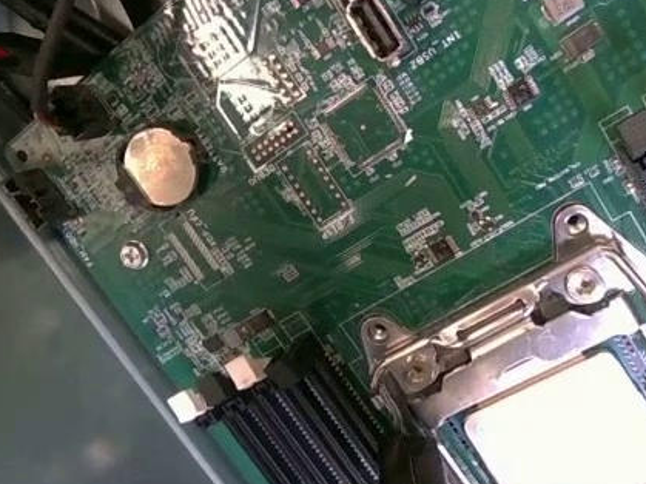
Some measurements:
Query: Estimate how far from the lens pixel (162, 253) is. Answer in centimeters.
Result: 16.9cm
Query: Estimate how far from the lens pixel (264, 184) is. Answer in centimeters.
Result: 15.7cm
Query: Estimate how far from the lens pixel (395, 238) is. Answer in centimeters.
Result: 15.2cm
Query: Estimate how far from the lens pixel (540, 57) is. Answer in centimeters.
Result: 13.3cm
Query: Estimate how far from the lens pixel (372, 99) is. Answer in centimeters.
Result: 14.4cm
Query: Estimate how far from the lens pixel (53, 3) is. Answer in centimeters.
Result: 16.5cm
